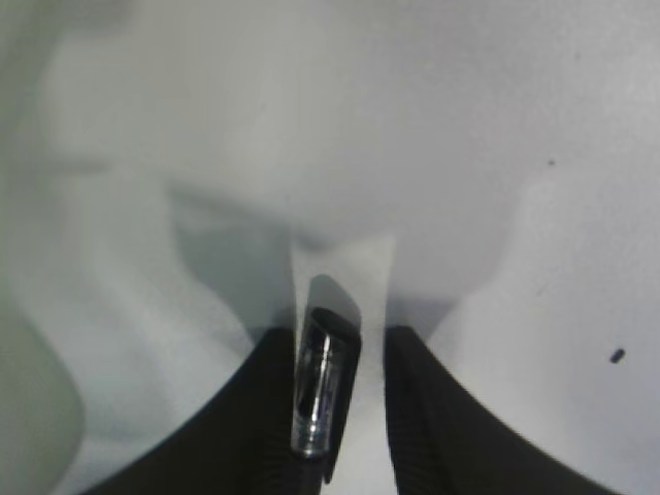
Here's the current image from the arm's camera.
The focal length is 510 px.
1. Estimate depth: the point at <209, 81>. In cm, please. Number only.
10
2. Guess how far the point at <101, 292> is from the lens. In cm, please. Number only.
12
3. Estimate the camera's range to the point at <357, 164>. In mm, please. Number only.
105
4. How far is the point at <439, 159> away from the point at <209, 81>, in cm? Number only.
5
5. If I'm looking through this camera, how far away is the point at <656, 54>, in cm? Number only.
10
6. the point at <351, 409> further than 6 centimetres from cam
yes
